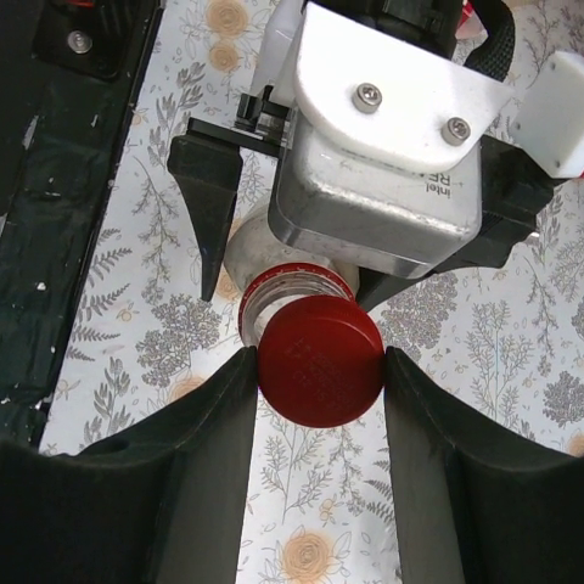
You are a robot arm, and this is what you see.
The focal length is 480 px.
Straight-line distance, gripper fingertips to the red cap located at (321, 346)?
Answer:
0.5in
